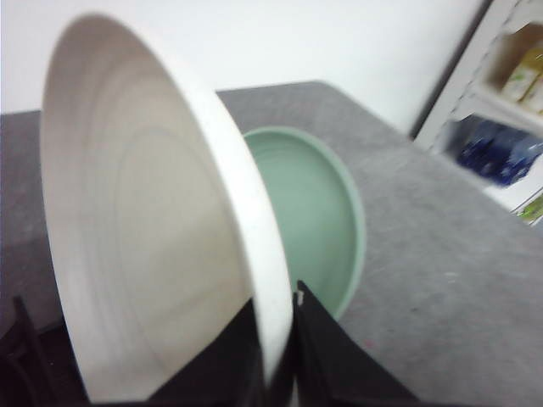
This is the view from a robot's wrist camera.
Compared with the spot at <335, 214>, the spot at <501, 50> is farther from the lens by 94.7 cm.
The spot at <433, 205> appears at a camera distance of 67.1 cm.
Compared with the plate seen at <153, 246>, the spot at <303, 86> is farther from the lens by 73.3 cm.
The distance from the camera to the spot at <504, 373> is 44.3 cm.
